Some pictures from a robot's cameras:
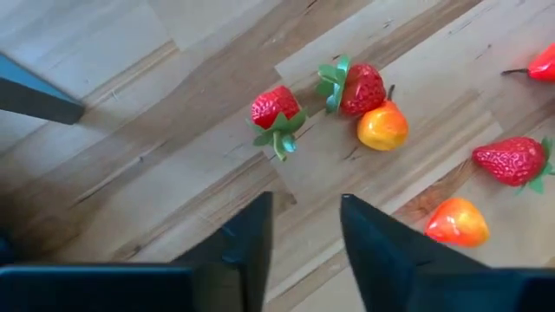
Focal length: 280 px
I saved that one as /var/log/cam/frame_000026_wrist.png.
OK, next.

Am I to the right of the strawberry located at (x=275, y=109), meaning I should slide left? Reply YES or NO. YES.
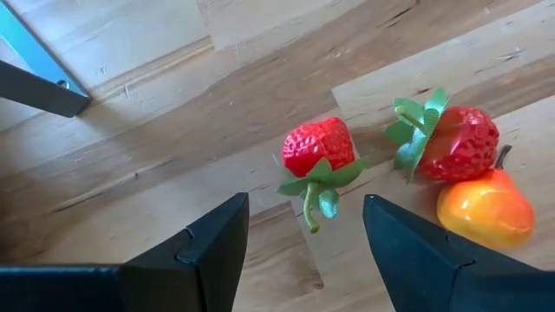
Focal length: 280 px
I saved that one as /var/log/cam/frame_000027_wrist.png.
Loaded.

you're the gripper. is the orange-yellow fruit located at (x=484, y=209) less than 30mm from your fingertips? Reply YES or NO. NO.
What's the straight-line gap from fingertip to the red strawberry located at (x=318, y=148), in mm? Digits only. 24
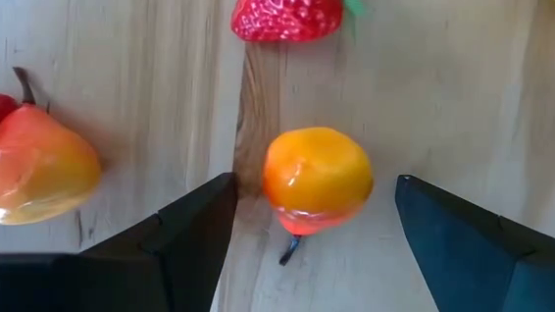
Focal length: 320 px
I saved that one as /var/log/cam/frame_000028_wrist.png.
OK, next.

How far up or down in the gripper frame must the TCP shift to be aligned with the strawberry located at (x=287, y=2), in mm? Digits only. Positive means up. 60
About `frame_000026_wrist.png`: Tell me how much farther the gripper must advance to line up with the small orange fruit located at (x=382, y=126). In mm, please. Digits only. 71
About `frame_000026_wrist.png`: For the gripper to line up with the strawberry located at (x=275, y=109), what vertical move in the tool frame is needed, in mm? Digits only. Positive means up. 25
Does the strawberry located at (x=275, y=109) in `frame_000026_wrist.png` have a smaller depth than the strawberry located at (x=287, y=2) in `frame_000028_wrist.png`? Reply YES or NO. NO.
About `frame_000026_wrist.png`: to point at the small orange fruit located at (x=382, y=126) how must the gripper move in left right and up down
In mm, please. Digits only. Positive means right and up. 53, 15
